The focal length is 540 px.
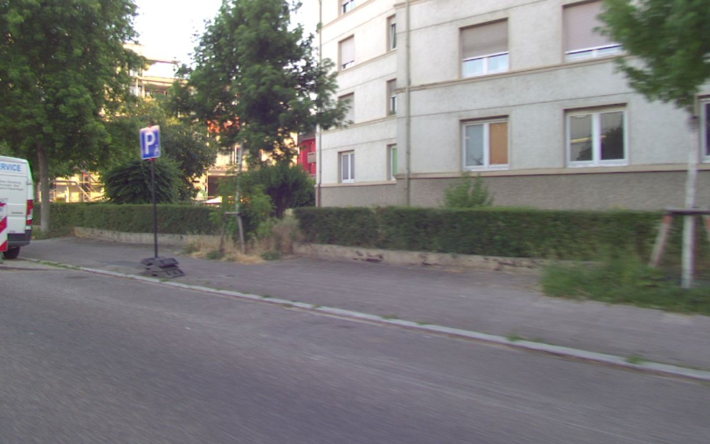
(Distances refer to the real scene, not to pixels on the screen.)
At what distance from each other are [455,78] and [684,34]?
10.8m

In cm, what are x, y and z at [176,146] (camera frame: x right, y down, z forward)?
(-1245, -510, 3608)

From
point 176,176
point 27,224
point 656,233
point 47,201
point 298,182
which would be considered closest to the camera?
point 656,233

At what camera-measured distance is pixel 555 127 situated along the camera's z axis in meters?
16.6

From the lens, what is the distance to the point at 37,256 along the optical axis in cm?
1370

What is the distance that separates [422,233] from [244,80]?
192 inches

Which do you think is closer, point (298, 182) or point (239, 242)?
point (239, 242)

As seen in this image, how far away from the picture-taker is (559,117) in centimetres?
1651

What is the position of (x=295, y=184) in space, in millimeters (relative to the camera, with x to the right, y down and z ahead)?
(-1905, -1157, 16855)

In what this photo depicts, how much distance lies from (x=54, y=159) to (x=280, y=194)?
938 centimetres

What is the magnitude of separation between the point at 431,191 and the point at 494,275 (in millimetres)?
8840

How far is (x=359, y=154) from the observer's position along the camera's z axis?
2772 centimetres

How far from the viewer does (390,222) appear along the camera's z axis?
11963 millimetres

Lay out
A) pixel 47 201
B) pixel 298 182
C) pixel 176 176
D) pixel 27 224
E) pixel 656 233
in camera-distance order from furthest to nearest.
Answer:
1. pixel 176 176
2. pixel 47 201
3. pixel 298 182
4. pixel 27 224
5. pixel 656 233

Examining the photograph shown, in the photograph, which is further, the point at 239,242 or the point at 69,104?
the point at 69,104

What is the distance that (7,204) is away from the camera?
12.1 metres

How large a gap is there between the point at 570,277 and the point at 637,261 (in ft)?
4.66

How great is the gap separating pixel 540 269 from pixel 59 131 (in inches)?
635

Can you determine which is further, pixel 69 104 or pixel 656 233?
pixel 69 104

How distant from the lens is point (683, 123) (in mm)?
14891

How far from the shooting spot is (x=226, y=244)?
44.9 ft

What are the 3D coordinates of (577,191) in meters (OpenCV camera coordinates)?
(6.31, -0.89, 16.33)

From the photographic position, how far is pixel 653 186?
50.3 ft
